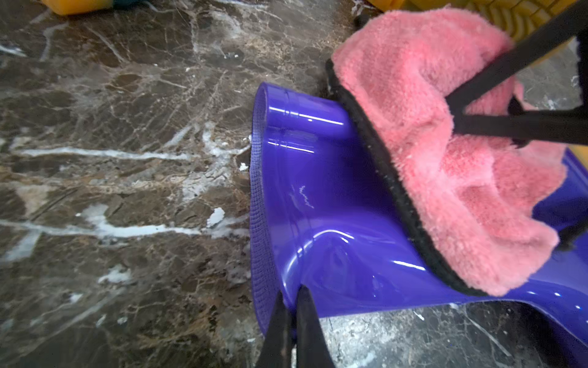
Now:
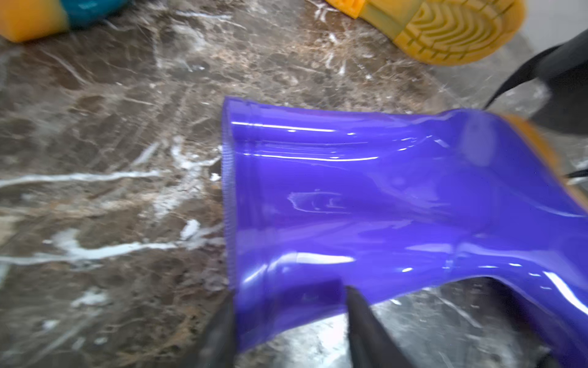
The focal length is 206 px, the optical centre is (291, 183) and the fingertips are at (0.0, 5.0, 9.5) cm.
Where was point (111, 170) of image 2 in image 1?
[142, 150]
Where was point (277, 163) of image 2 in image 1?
[303, 156]
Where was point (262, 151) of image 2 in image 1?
[290, 143]
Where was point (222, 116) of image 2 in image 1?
[255, 105]
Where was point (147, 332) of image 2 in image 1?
[168, 318]
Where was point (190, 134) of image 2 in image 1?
[221, 121]
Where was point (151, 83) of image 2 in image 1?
[186, 67]
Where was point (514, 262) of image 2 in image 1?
[557, 292]
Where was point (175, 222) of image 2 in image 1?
[202, 208]
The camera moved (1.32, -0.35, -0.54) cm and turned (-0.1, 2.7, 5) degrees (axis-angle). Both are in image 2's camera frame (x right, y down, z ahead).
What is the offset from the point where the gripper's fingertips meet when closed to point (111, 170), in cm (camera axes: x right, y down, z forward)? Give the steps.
Match in image 1: (142, 150)
Lens distortion: small, but non-square pixels can throw off triangulation
Depth by eye ≈ 12.6 cm
Right of the camera = (x − centre x) × depth / focal length = (111 − 291) × 12.6 / 206 = -11.0 cm
Down from the camera = (y − centre y) × depth / focal length = (170 − 183) × 12.6 / 206 = -0.8 cm
From the fingertips = (right, down, depth) − fingertips = (-11.0, -0.8, 12.6) − (0.0, 5.0, 9.5) = (-11.0, -5.8, 3.1) cm
Between the fingers? no
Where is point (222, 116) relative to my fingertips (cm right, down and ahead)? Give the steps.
Match in image 1: (255, 105)
Lens distortion: small
With the camera's turn undone = (255, 105) rotated by (0.1, -2.7, -5) degrees = (238, 108)
Shift in x = 238 − 222 = 16 px
Pixels from centre = 238 − 291 = -53 px
Depth = (focal length × move right − pixels from centre × move ahead) / shift = (206 × 1.32 − (-53) × (-0.54)) / 16 = (271.92 − 28.62) / 16 = 243.3 / 16 = 15.2 cm
Right of the camera ≈ -5.1 cm
Down from the camera ≈ -4.6 cm
From the fingertips = (right, down, depth) − fingertips = (-5.1, -4.6, 15.2) − (0.0, 5.0, 9.5) = (-5.1, -9.6, 5.7) cm
Between the fingers? no
